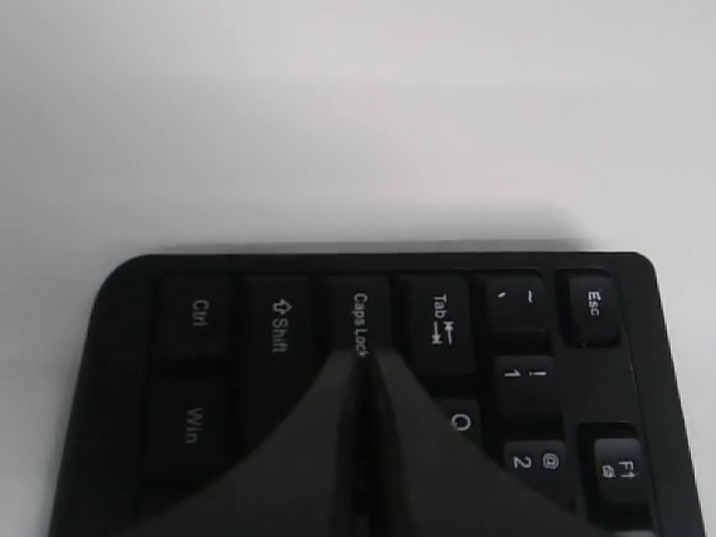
[request] Work out how far the surface at x=38, y=233 is from the camera's viewpoint.
[reply] Roughly 16.5 cm.
[request] What's the depth of the surface at x=565, y=96 in this frame?
[reply] Roughly 19.8 cm.
[request] Please verify whether the lens is less than 30 cm from the surface at x=687, y=354.
[reply] Yes.
[request] Tell me the distance from the camera to the surface at x=647, y=501.
[reply] Roughly 14.0 cm.
